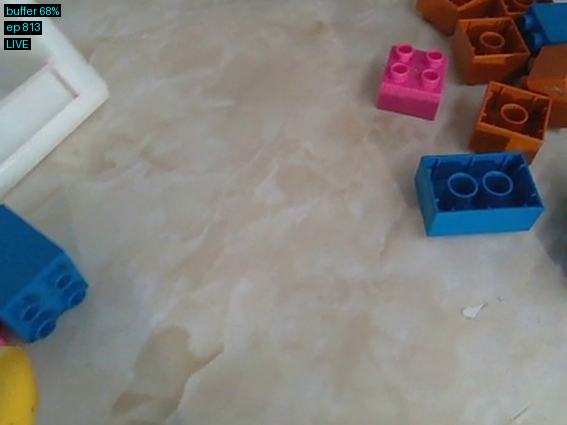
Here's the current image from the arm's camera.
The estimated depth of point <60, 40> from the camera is 247 mm.
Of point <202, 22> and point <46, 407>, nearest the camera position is point <46, 407>.
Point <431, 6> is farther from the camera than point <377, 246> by 71 mm.
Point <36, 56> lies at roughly 254 mm from the camera.
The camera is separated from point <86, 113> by 258 mm.
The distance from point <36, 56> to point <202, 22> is 111 mm.
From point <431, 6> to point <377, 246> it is 163 mm.
